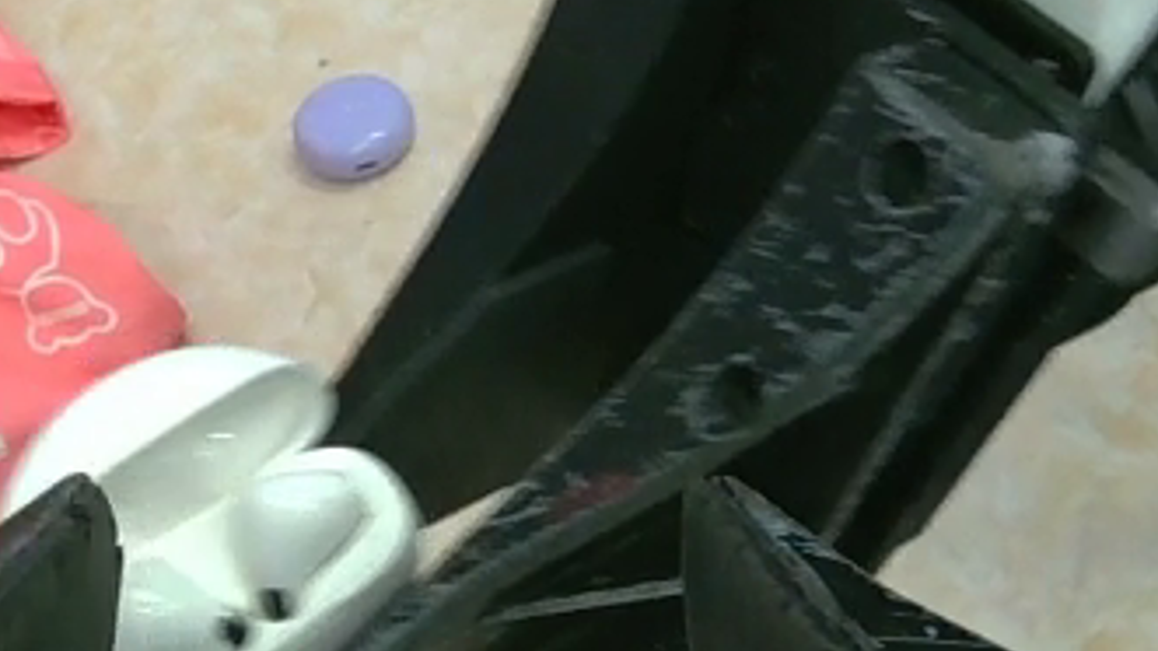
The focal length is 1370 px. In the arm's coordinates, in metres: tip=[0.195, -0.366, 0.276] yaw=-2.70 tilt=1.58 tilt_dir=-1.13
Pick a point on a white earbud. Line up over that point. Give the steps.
White earbud: pixel (292, 519)
Spot straight below the gripper: (454, 632)
Error right in the image ≈ -0.017 m
Error up in the image ≈ 0.009 m
Image right, in the arm's axes = (cos(yaw), sin(yaw)) = (cos(-2.70), sin(-2.70)) = (-0.904, -0.427)
Image up, in the arm's axes = (-sin(yaw), cos(yaw)) = (0.427, -0.904)
Move = error right × image right + error up × image up = -0.017 × (-0.904, -0.427) + 0.009 × (0.427, -0.904) = (0.019, -0.001) m
Target = tip + move = (0.195, -0.366) + (0.019, -0.001) = (0.214, -0.367) m
Distance to move = √(0.019² + (-0.001)²) = 0.019 m
Lined up before moving (within 0.02 m)? 0.019 < 0.02, so yes
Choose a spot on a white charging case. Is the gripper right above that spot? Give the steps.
White charging case: pixel (176, 432)
Spot straight below the gripper: (454, 632)
Error right in the image ≈ -0.028 m
Error up in the image ≈ 0.015 m
Image right, in the arm's axes = (cos(yaw), sin(yaw)) = (cos(-2.70), sin(-2.70)) = (-0.904, -0.427)
Image up, in the arm's axes = (-sin(yaw), cos(yaw)) = (0.427, -0.904)
Move = error right × image right + error up × image up = -0.028 × (-0.904, -0.427) + 0.015 × (0.427, -0.904) = (0.032, -0.002) m
Target = tip + move = (0.195, -0.366) + (0.032, -0.002) = (0.227, -0.368) m
Distance to move = √(0.032² + (-0.002)²) = 0.032 m
Lined up (within 0.02 m)? 0.032 ≥ 0.02, so no
